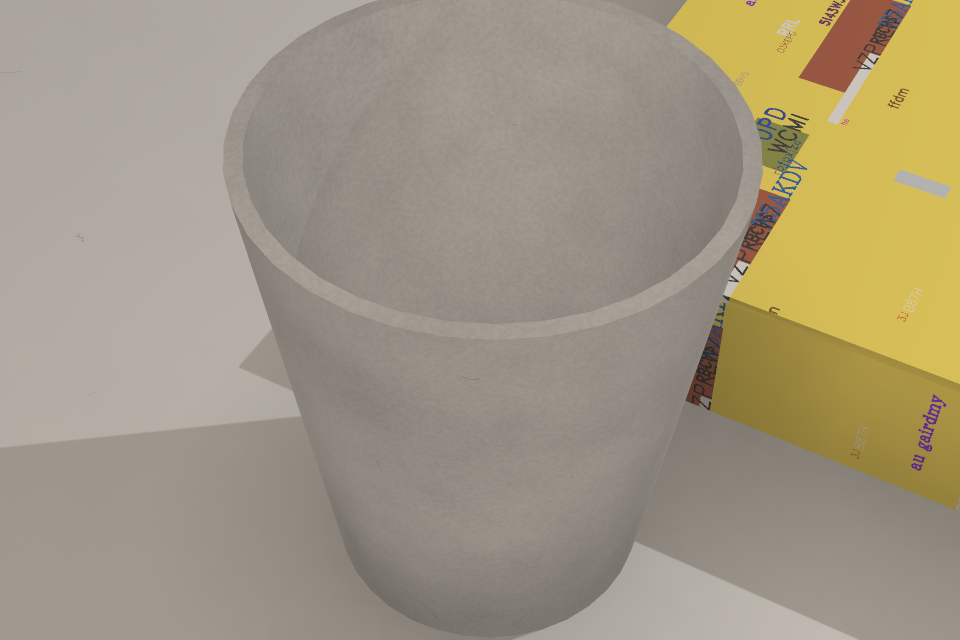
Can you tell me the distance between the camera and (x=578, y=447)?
0.256 metres

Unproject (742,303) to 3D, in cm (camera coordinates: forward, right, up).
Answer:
(32.0, 5.1, 0.3)

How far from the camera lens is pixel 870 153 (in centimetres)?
35.0

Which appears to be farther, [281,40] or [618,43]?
[281,40]

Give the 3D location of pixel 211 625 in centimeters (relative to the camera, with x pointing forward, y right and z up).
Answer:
(30.8, -5.0, -5.7)

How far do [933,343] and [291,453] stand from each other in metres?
0.129

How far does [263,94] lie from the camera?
0.265 metres

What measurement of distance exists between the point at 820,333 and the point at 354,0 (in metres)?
0.185

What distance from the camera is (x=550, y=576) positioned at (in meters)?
0.290

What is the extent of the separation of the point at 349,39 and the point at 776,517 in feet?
0.418

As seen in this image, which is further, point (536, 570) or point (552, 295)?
point (552, 295)

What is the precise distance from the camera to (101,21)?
0.436 metres

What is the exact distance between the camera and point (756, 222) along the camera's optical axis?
33.5 centimetres

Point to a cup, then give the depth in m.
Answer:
(491,225), 0.314 m

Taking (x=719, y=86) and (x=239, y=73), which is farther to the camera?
(x=239, y=73)

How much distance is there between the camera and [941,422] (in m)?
0.313

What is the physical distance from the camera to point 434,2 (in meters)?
0.283

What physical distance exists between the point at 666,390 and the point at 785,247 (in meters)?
0.081
